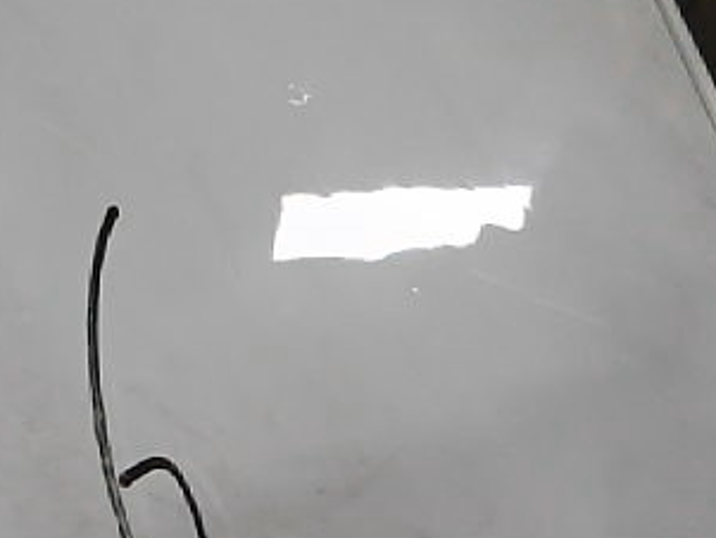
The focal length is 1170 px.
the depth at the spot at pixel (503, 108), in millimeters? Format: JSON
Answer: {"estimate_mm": 521}
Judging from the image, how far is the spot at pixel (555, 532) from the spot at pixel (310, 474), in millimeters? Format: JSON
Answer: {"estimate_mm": 117}
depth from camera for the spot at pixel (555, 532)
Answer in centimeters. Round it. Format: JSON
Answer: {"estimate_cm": 42}
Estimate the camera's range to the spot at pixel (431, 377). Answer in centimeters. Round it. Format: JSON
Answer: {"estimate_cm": 41}
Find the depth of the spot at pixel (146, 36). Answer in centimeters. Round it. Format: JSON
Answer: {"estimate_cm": 37}
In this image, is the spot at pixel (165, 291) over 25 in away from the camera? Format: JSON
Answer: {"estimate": false}
